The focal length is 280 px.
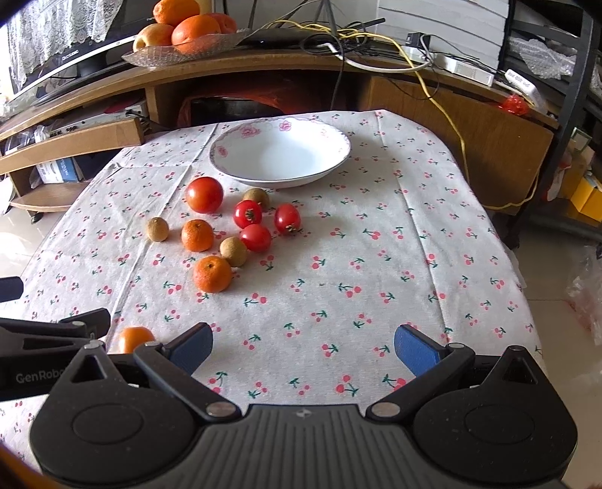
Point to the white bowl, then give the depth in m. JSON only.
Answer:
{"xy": [280, 152], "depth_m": 0.378}

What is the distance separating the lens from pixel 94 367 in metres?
0.067

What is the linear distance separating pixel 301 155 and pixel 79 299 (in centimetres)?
33.3

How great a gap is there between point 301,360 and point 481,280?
0.193 metres

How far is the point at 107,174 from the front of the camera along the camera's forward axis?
365 millimetres

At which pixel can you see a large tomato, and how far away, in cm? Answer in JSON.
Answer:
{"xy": [204, 195], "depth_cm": 27.8}

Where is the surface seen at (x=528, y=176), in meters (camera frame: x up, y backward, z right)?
(0.198, -0.474, 0.523)

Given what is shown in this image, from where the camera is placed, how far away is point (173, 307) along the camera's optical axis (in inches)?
8.89

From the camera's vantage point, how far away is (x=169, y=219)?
0.298 m

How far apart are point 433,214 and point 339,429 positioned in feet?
1.003

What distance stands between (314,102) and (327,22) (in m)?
0.240

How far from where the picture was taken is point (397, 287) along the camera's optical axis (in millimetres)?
240

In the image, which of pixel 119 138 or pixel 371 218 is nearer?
pixel 371 218

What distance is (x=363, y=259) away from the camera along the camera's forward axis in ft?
0.854

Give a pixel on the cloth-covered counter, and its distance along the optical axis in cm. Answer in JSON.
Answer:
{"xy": [338, 301], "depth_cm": 23.3}

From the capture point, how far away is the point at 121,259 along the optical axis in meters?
0.256

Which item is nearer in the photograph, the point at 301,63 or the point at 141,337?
the point at 141,337

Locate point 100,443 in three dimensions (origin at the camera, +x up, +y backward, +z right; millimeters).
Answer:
(-36, -36, -40)

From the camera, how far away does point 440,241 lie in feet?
0.903

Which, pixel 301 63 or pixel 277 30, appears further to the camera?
pixel 277 30
